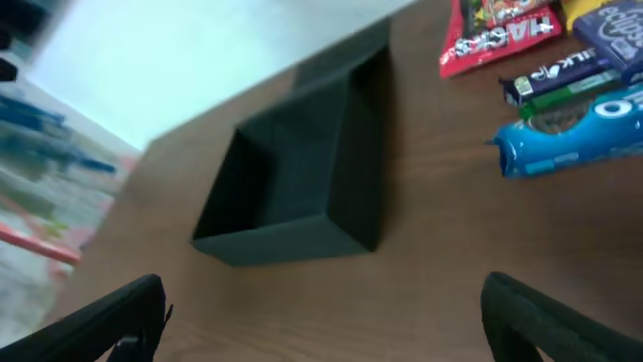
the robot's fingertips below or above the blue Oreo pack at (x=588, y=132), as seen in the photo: below
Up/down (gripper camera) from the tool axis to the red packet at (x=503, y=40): up
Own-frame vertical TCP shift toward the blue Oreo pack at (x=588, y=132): up
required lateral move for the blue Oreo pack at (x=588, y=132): right
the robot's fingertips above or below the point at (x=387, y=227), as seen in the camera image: below
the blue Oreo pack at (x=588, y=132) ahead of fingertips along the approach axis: 140 mm
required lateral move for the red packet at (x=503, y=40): right
